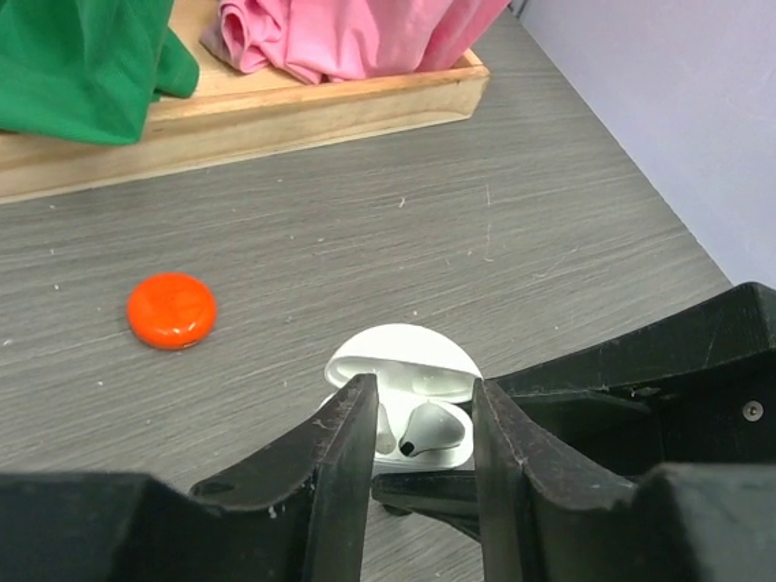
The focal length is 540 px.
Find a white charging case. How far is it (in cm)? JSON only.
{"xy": [419, 367], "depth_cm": 15.5}
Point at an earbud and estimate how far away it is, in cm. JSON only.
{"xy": [434, 430], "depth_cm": 15.7}
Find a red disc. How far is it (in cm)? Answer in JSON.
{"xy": [171, 307], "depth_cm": 31.6}
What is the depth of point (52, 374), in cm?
29.3
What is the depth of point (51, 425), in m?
0.280
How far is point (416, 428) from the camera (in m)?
0.155
